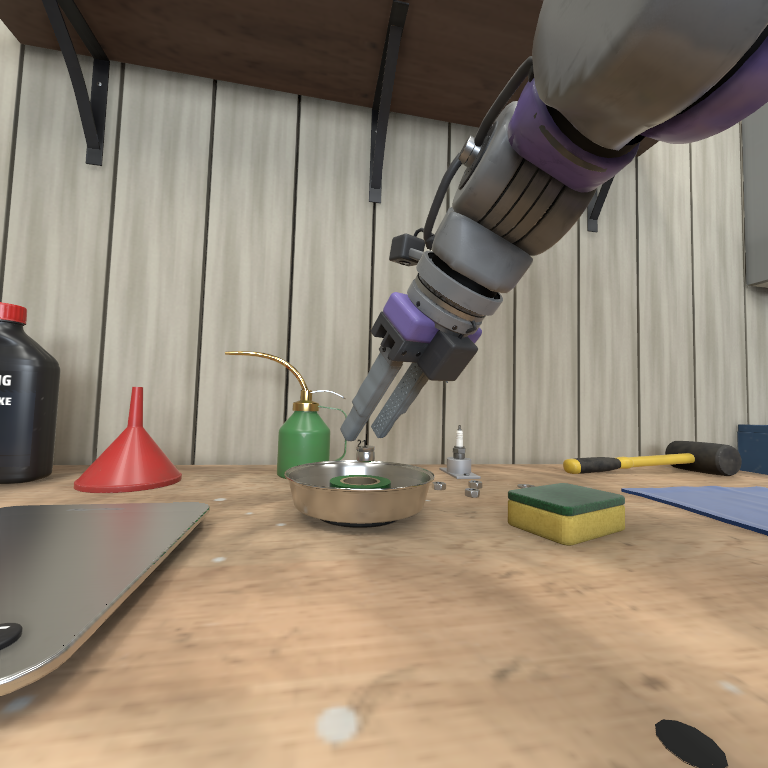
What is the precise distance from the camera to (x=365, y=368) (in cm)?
68.1

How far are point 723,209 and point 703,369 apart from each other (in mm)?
393

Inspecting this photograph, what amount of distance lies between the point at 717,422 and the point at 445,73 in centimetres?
93.1

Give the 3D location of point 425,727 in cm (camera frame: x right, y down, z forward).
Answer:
(1.4, 11.9, 12.5)

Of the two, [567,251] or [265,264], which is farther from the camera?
[567,251]

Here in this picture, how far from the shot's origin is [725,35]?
0.120m

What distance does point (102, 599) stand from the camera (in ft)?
0.546

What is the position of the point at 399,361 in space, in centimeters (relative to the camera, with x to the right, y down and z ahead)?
(1.2, -1.7, 27.9)

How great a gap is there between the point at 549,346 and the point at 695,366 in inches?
14.75

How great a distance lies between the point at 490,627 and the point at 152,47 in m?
0.906

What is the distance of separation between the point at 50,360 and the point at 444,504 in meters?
0.542

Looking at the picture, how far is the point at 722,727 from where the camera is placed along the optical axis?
0.129 metres

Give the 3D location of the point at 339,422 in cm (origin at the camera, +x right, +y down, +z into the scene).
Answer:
(-8.2, 7.1, 66.7)

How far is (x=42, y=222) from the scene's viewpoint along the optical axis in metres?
0.593

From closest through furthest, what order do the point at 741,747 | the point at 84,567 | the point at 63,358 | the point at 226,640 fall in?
the point at 741,747
the point at 226,640
the point at 84,567
the point at 63,358

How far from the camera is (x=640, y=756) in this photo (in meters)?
0.117

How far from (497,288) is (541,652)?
0.207 m

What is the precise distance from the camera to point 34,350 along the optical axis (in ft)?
1.526

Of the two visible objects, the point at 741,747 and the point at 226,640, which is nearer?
the point at 741,747

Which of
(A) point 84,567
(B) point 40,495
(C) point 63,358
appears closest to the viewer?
(A) point 84,567

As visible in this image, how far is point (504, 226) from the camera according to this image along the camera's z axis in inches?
9.11

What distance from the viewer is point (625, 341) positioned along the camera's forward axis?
79.2 cm

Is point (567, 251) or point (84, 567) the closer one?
point (84, 567)
